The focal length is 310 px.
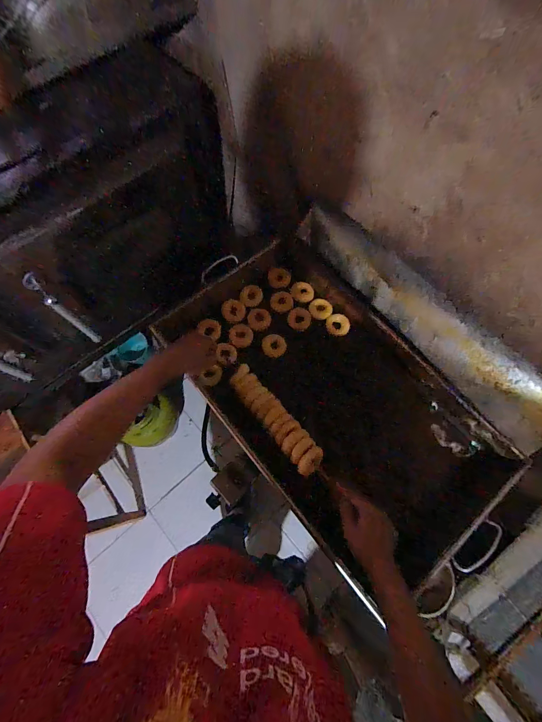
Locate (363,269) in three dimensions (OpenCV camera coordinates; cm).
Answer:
(26.8, -26.5, 88.9)

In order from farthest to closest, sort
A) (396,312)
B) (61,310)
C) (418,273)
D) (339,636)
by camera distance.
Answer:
(396,312)
(418,273)
(61,310)
(339,636)

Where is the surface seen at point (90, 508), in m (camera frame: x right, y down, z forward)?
(-0.736, 0.600, 1.256)

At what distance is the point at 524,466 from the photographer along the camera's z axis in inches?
27.42

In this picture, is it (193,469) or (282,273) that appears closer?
(282,273)

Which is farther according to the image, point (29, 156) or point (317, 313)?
point (317, 313)

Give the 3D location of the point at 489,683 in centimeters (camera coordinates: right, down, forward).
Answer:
(44.3, 65.3, 62.4)

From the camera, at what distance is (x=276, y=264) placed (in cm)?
93.9

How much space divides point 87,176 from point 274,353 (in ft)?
2.02

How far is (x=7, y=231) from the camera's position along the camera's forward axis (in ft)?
2.00

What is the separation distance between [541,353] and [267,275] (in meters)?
0.71

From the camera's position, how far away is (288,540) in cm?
66.3

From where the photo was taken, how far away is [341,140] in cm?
75.2

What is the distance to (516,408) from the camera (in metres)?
0.77

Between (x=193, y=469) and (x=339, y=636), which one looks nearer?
(x=339, y=636)

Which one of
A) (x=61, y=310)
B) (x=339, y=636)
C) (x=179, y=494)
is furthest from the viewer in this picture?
(x=179, y=494)

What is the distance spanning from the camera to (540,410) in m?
0.73

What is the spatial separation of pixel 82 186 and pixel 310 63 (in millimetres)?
584

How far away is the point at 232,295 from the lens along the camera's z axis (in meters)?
0.93

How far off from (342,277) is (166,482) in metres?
1.28

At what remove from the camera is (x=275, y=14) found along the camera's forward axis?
66.1 cm

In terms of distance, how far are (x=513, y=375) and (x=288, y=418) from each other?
55.8 cm

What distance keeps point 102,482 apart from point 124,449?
0.745 feet
